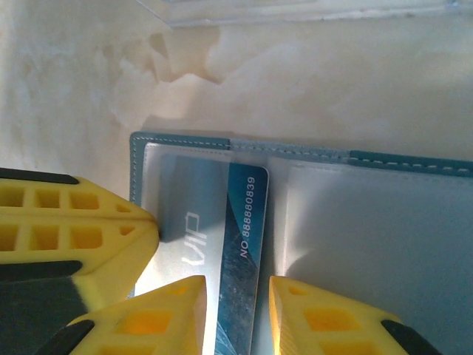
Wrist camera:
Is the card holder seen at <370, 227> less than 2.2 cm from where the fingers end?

No

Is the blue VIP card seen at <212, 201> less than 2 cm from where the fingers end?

No

